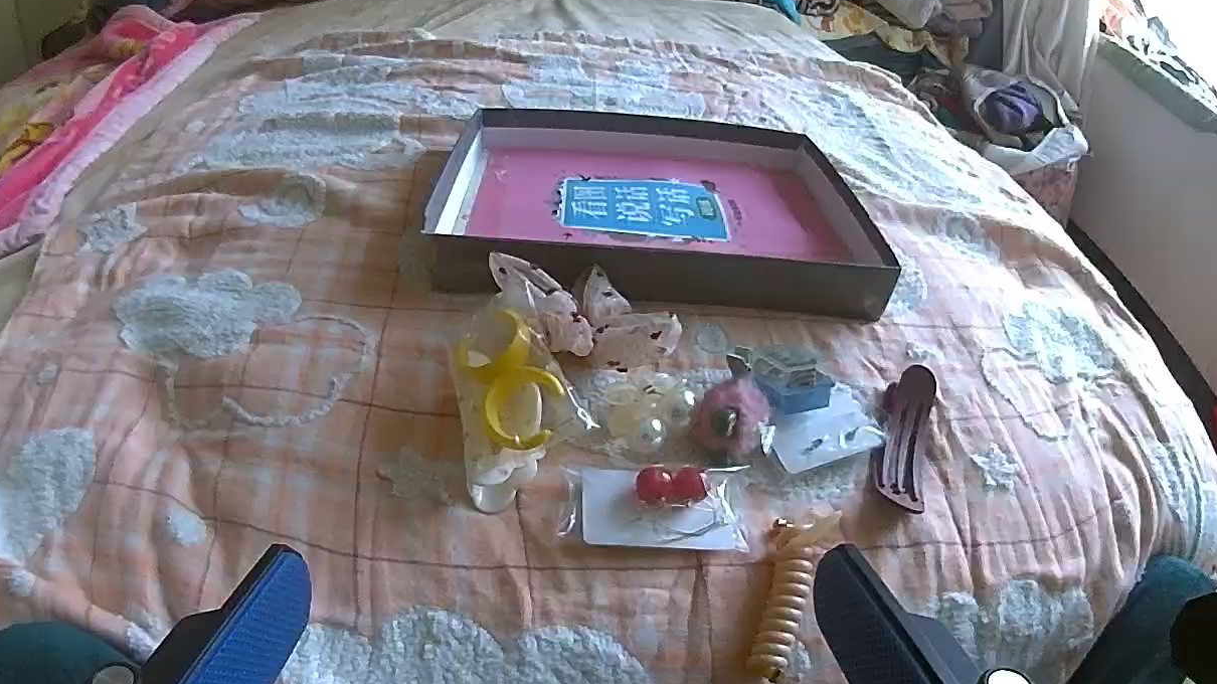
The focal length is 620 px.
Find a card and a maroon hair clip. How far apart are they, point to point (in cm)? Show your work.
Card: pixel (627, 527), depth ~ 26.3 cm
Maroon hair clip: pixel (902, 439), depth ~ 30.3 cm
Offset across the image ~ 16.3 cm
Depth offset = 30.3 - 26.3 = 4.0 cm
Straight-line distance = sqrt(offset across the image**2 + depth offset**2) = sqrt(16.3**2 + 4.0**2) = 16.8 cm
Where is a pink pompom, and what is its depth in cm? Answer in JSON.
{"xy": [726, 418], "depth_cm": 28.4}
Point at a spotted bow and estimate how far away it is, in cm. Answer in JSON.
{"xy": [590, 318], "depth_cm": 31.8}
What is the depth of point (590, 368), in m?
0.309
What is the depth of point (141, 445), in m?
0.282
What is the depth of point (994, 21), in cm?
131.5
